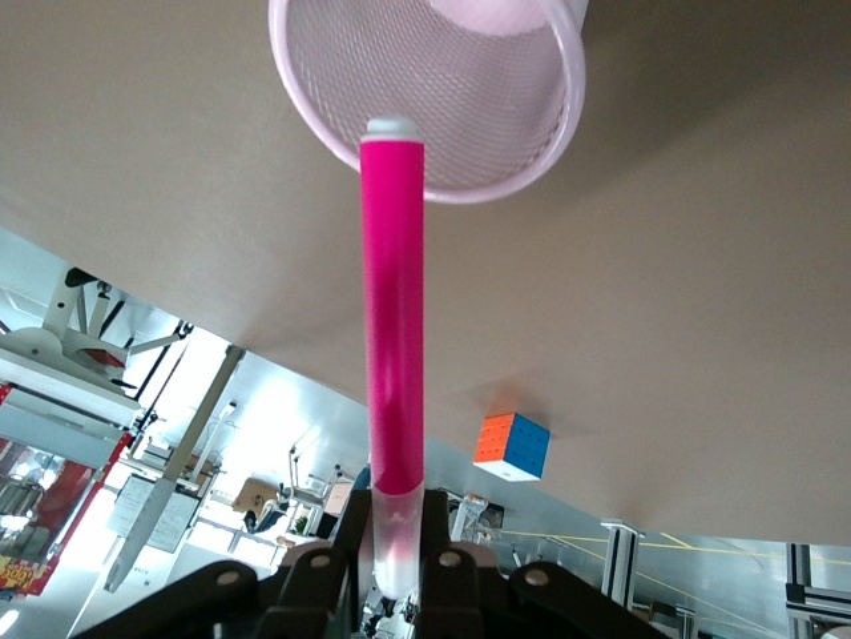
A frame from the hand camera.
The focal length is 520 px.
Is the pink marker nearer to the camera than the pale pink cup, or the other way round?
the pink marker
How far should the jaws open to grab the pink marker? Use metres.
0.013m
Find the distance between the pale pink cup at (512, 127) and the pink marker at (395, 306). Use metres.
0.093m
